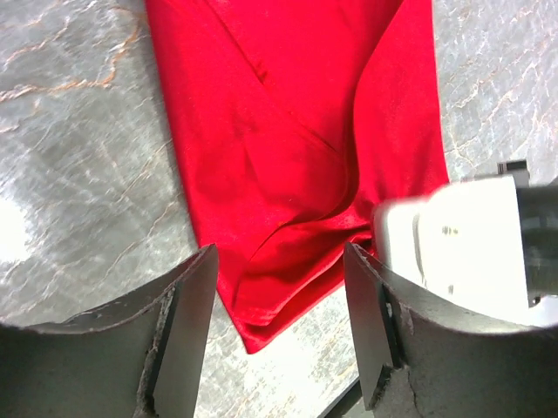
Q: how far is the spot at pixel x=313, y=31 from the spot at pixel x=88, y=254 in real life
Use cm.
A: The distance is about 18.8 cm.
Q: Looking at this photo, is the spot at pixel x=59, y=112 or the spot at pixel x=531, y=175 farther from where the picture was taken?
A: Probably the spot at pixel x=531, y=175.
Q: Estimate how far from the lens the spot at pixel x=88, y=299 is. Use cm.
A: Its depth is about 17.5 cm.
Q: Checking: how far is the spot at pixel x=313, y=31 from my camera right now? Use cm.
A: Approximately 21.9 cm.
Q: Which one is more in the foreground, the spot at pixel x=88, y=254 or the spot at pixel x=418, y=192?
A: The closer one is the spot at pixel x=88, y=254.
